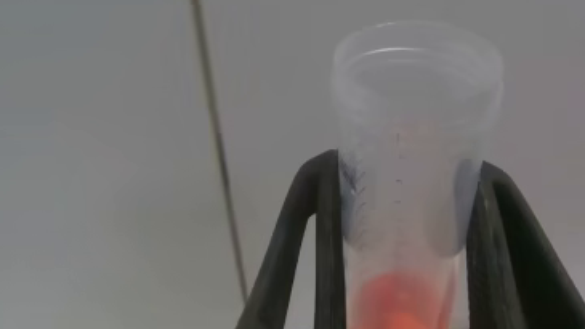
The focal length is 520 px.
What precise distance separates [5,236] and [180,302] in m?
0.13

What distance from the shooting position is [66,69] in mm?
325

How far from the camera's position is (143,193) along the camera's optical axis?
0.37 metres

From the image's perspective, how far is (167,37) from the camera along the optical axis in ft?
1.03

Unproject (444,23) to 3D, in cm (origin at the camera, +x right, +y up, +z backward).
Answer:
(9.0, 8.3, -30.3)

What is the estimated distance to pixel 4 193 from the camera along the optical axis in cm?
37.0

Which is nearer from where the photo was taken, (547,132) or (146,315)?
(547,132)

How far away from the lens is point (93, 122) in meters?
0.34

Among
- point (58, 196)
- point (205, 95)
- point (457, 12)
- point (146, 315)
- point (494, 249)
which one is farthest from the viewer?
point (146, 315)

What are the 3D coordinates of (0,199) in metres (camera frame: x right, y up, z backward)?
(-0.193, -0.024, -0.372)

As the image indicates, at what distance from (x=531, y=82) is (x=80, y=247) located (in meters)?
0.33

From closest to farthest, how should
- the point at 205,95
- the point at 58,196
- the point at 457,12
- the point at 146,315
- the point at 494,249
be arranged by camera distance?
the point at 494,249 → the point at 457,12 → the point at 205,95 → the point at 58,196 → the point at 146,315

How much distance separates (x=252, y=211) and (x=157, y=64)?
11.5 centimetres

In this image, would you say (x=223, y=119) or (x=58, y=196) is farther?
(x=58, y=196)

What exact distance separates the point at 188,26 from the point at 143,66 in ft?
0.12

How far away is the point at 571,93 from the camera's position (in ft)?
1.05

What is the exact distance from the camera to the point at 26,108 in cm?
33.8

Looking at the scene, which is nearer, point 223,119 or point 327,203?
point 327,203

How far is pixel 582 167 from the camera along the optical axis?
34.9 centimetres

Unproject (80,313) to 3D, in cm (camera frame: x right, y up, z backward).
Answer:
(-16.5, -11.8, -42.6)

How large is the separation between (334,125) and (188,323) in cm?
21.2

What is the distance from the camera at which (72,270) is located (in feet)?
1.32

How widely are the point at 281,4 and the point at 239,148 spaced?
96 mm
